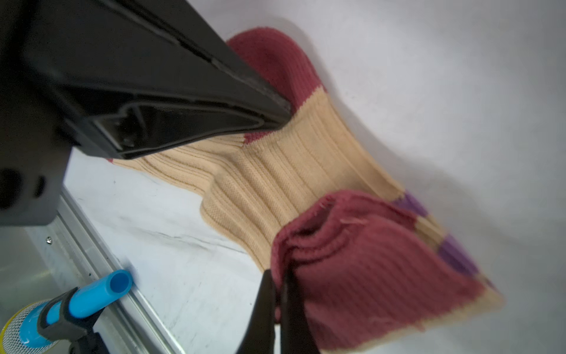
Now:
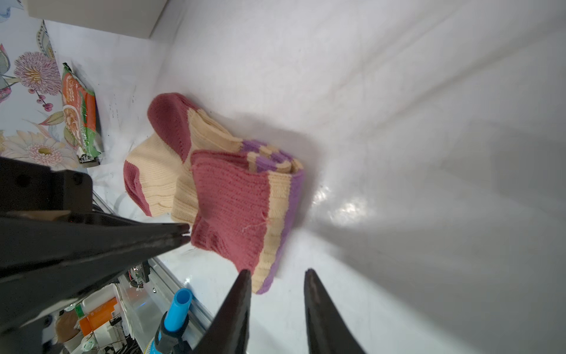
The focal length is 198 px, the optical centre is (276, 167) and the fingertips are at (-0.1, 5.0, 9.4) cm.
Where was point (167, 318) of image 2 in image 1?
[76, 299]
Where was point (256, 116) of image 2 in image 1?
[435, 170]
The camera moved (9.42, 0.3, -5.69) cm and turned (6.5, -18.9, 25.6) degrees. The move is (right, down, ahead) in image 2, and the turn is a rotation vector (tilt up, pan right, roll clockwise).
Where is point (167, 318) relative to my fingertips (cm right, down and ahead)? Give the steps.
Same point in image 1: (76, 299)
Lens distortion: small
Without the rotation = (76, 299) rotated by (-6.5, 18.9, -25.6) degrees = (231, 359)
Disparity in x = 231 - 167 = 64 px
Pixels from centre = 231 - 276 = -45 px
Depth = (focal length · move right - pixels from centre · move ahead) / disparity = (198 · 9.42 - (-45) · (-5.69)) / 64 = (1865.16 - 256.05) / 64 = 1609.11 / 64 = 25.1 cm
Right of the camera ≈ -13.7 cm
Down from the camera ≈ 17.9 cm
From the fingertips = (right, down, depth) - fingertips = (-13.7, 17.9, 25.1) - (-0.1, 5.0, 9.4) = (-13.6, 12.9, 15.7) cm
Would the fingertips close on that exact spot? no
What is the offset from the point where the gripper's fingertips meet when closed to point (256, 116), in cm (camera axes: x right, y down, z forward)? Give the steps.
Same point in image 1: (435, 170)
Lens distortion: small
Without the rotation = (435, 170) rotated by (-6.5, 18.9, -25.6) degrees = (563, 82)
Disparity in x = 563 - 256 = 307 px
Pixels from centre = 563 - 276 = 287 px
Depth = (focal length · move right - pixels from centre · move ahead) / disparity = (198 · 9.42 - 287 · (-5.69)) / 307 = (1865.16 - (-1633.03)) / 307 = 3498.19 / 307 = 11.4 cm
Right of the camera = (x - centre x) · depth / focal length = (256 - 276) · 11.4 / 198 = -1.2 cm
Down from the camera = (y - centre y) · depth / focal length = (116 - 167) · 11.4 / 198 = -2.9 cm
From the fingertips = (right, down, depth) - fingertips = (-1.2, -2.9, 11.4) - (-0.1, 5.0, 9.4) = (-1.1, -7.9, 2.0) cm
Would the fingertips close on that exact spot? no
